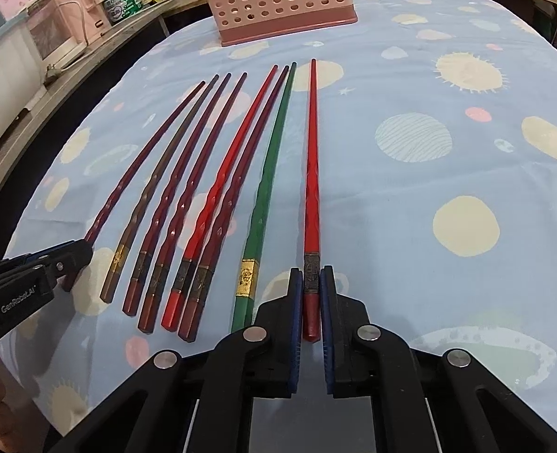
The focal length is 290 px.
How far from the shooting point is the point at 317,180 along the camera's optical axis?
16.1cm

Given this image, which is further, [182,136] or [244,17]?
[244,17]

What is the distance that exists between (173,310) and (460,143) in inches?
7.51

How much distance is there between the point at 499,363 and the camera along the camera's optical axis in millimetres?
84

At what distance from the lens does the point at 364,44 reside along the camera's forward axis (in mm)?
240

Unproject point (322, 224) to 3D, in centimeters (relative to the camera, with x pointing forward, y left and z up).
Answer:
(14.6, -2.2, 0.1)

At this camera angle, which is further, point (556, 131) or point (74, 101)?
point (74, 101)

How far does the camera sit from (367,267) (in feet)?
0.418

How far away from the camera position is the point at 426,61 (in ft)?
0.659

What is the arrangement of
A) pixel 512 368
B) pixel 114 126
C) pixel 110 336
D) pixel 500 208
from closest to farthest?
pixel 512 368 → pixel 500 208 → pixel 110 336 → pixel 114 126

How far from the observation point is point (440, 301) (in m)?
0.108

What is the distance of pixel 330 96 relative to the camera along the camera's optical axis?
203mm

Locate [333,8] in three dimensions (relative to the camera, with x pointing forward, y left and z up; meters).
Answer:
(0.274, -0.060, 0.264)

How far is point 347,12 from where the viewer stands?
0.278m

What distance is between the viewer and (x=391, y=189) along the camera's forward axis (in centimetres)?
14.5

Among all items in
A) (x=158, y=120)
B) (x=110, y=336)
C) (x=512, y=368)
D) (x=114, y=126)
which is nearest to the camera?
(x=512, y=368)

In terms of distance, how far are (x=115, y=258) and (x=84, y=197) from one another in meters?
0.104

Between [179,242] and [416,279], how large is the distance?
0.130 metres

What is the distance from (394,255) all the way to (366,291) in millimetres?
22

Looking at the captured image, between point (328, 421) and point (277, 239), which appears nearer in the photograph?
point (328, 421)

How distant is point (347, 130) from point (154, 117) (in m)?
0.202

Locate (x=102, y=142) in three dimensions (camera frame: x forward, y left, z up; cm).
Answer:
(28.0, 20.7, 9.1)

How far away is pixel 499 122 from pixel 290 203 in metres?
0.154
